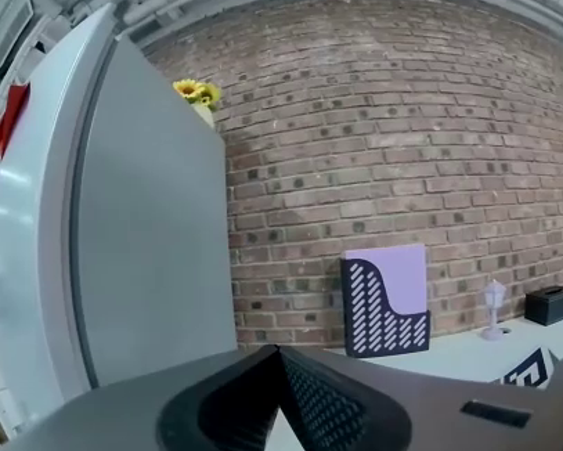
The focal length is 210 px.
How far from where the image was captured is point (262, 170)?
2.525 ft

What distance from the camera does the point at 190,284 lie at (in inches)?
17.77

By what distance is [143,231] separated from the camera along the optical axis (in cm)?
33.5

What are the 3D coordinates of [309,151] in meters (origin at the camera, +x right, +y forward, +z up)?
(0.100, 0.740, 0.271)

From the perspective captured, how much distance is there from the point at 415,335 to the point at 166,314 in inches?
26.68

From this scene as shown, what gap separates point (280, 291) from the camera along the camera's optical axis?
70.8 centimetres

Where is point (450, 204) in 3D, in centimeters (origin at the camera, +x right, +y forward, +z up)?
(59.3, 62.0, 8.5)

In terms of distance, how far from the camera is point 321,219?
0.705m

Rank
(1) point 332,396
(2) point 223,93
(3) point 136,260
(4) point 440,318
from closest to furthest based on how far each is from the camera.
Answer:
(1) point 332,396 < (3) point 136,260 < (4) point 440,318 < (2) point 223,93

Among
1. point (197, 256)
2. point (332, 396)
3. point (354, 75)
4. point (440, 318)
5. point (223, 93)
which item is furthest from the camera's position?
point (223, 93)

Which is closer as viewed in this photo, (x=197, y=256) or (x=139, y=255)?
(x=139, y=255)

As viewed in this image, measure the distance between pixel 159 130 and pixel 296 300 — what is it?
0.635m

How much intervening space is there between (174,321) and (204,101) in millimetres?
661

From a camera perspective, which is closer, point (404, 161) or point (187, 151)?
point (187, 151)

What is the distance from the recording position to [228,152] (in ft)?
2.652

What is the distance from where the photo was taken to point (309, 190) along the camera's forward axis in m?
0.725

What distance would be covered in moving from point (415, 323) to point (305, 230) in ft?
1.528

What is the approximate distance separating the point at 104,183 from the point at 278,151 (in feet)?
1.979

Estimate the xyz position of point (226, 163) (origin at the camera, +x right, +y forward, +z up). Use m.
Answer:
(-0.219, 0.806, 0.246)

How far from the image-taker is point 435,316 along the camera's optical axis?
0.588m

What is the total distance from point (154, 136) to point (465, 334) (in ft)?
3.567

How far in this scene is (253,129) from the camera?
0.797 meters
